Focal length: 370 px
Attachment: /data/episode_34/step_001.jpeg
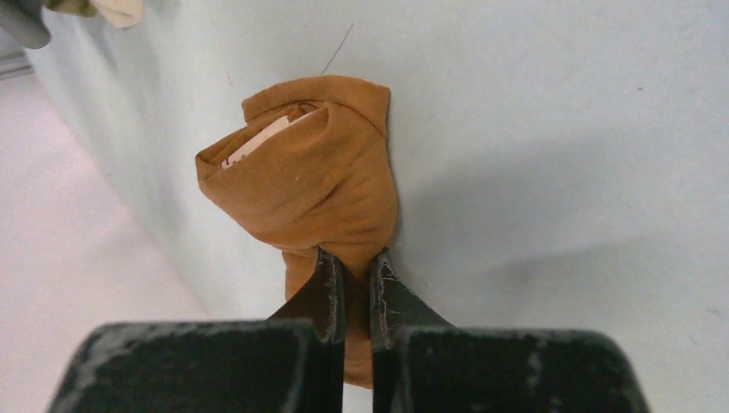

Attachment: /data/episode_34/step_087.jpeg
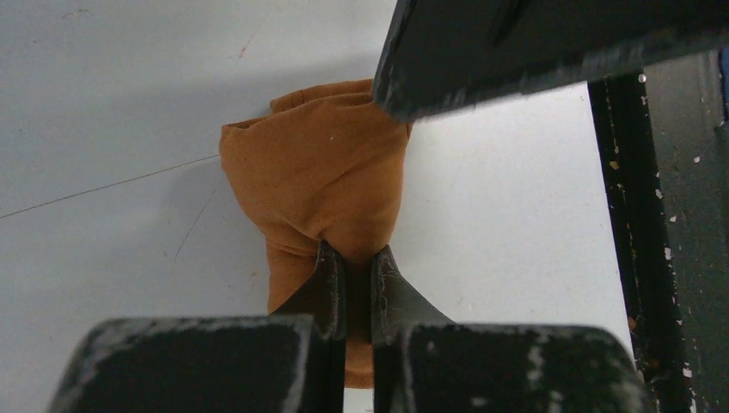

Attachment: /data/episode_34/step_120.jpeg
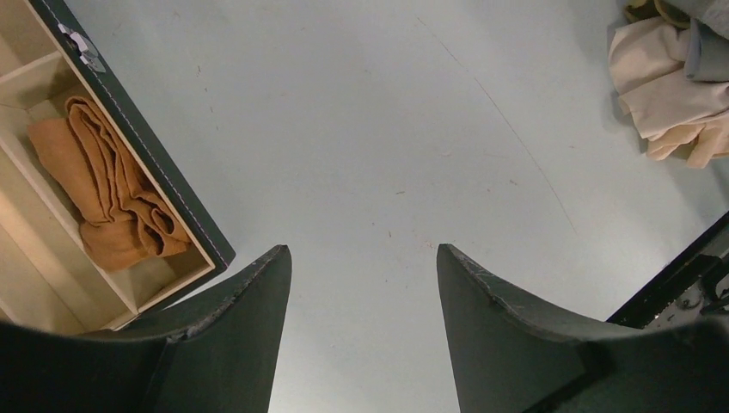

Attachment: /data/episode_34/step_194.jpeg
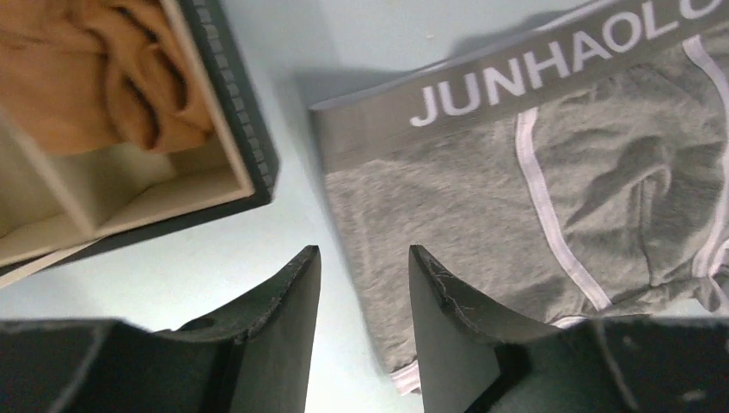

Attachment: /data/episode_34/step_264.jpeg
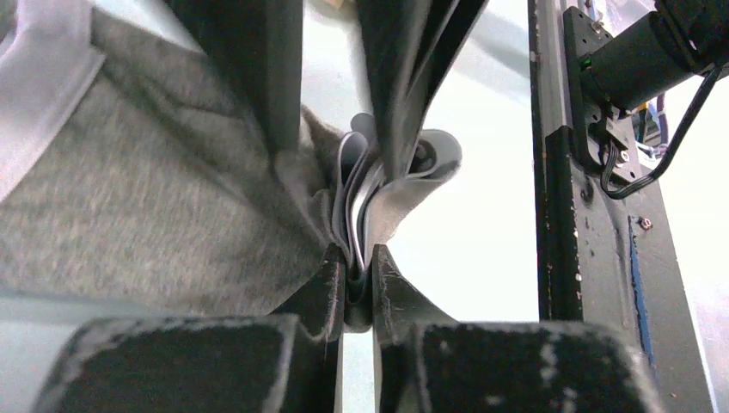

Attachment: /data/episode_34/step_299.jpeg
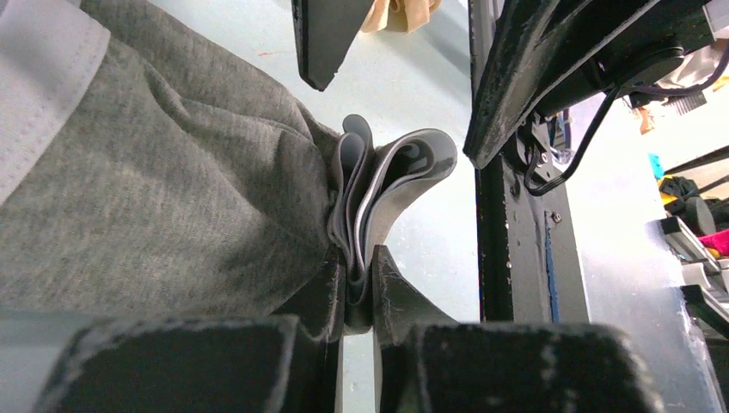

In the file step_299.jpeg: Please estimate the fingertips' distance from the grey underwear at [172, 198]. Approximately 7.2 cm.
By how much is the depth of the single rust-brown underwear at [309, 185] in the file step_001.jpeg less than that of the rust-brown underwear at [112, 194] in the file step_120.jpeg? 11.2 cm.
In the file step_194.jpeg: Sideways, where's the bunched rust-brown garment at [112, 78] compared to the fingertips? 7.7 cm left.
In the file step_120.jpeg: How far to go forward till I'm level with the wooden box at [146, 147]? Approximately 10.5 cm.
